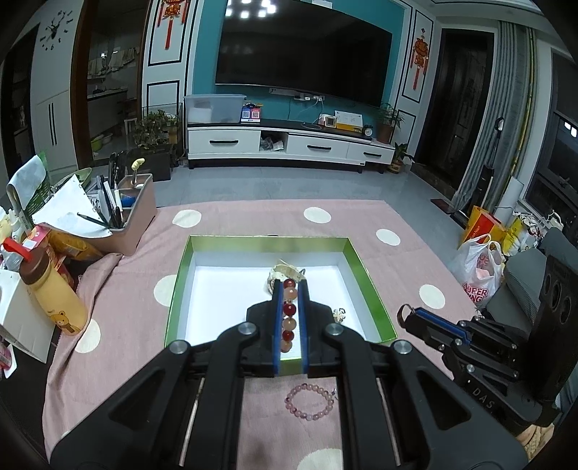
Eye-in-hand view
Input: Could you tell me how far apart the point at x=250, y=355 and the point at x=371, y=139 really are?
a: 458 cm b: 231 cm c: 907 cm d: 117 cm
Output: b: 231 cm
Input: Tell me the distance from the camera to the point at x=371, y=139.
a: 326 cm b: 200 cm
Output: b: 200 cm
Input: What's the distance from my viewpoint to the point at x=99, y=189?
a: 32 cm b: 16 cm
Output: a: 32 cm
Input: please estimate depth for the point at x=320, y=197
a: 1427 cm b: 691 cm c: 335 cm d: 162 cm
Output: d: 162 cm
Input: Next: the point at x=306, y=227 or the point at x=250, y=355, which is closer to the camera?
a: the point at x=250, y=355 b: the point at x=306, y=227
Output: a: the point at x=250, y=355
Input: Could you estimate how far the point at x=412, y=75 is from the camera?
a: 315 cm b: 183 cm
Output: b: 183 cm
